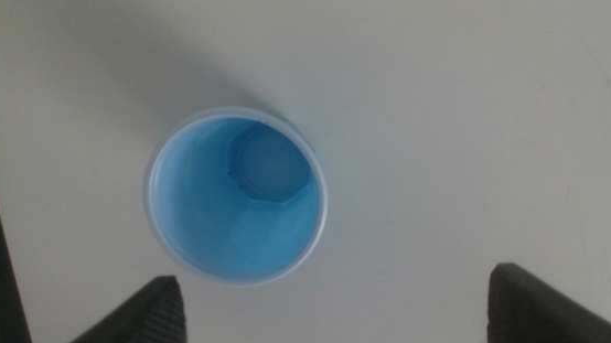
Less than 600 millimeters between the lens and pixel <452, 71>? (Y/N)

Y

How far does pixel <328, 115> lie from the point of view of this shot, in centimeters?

Estimated at 26.3 centimeters.

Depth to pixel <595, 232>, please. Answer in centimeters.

Roughly 25.8 centimeters.

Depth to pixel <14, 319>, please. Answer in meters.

Maybe 0.302 meters.

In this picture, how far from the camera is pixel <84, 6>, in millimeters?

Estimated at 269 millimeters.

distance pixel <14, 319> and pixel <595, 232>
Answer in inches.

Looks like 13.1 inches.

